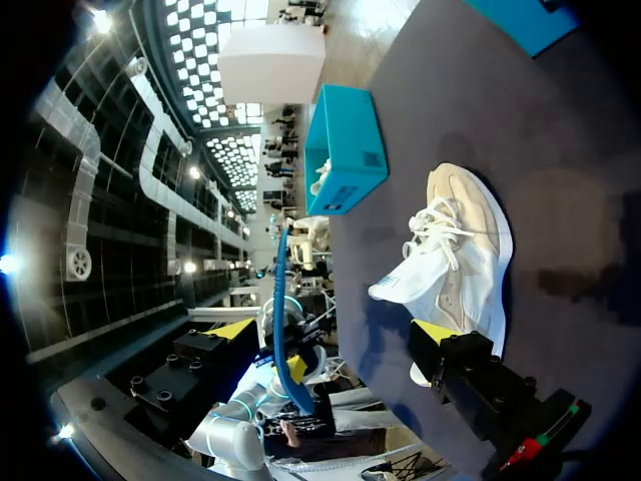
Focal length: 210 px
> Please report the distance between the lens and the point at (266,147).
6.79 m
> Can you tell how far the point at (291,84) is from the camera?
4.17 m
> Does the point at (317,241) lie beyond 2.4 m of the camera?
yes
> Need depth of the point at (219,156) from the camera.
6.81 m
